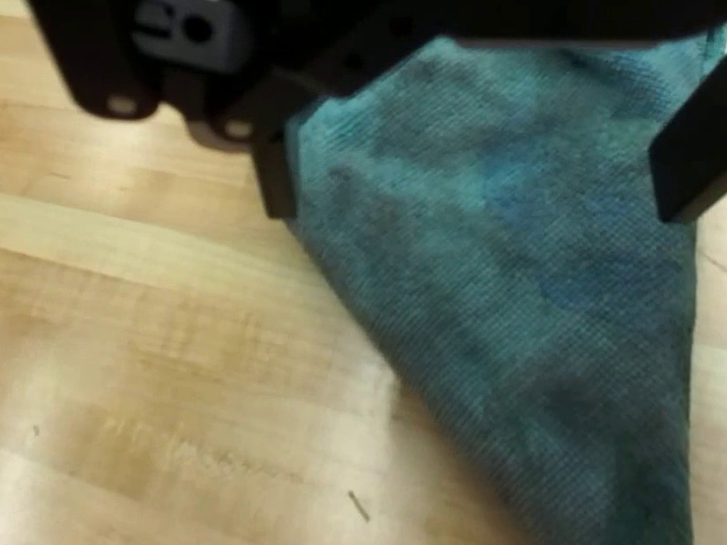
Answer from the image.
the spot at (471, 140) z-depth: 7.8 in.
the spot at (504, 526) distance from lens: 7.2 in.
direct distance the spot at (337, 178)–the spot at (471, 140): 1.7 in.
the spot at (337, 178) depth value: 7.7 in.
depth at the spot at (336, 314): 8.3 in.
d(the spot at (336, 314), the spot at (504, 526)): 3.1 in.
